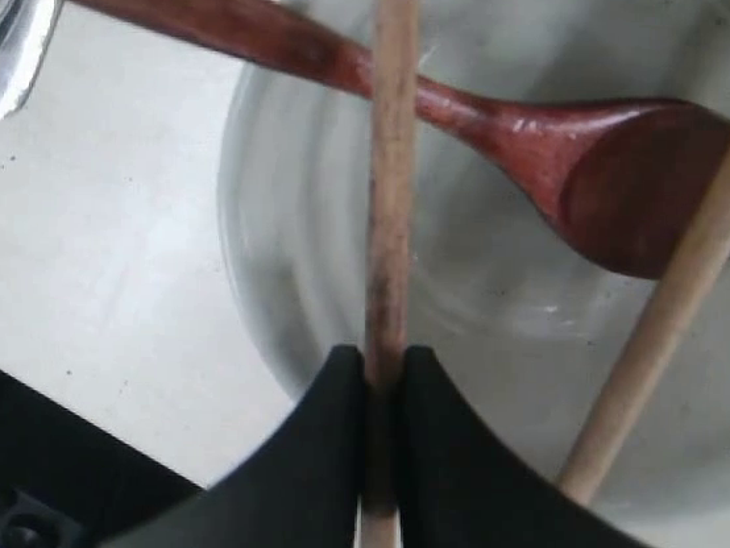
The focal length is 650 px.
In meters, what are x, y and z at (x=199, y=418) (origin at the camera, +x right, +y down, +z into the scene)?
(-0.053, 0.046, 0.213)

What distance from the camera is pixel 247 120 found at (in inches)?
4.22

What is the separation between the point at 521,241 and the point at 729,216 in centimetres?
6.1

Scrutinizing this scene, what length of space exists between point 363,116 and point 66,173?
0.290 ft

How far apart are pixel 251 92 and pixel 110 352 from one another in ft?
0.422

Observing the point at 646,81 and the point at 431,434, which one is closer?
the point at 431,434

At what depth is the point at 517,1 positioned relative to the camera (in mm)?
134

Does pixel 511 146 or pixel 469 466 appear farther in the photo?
pixel 511 146

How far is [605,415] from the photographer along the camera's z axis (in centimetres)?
12.3

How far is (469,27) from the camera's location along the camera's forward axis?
13.7 cm

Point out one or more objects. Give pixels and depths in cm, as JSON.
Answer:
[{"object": "wooden spoon", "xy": [629, 183], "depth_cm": 13.0}, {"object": "white bowl", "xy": [287, 244], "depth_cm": 12.7}]

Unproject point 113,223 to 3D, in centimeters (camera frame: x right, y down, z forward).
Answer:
(-7.0, -1.4, 18.2)

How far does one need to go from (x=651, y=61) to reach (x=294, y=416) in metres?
0.106

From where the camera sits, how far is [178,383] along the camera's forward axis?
8.16 inches

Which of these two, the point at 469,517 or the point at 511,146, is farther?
the point at 511,146

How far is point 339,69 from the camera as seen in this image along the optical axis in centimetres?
10.1

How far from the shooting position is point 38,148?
17.4cm

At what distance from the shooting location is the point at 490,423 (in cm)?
15.4
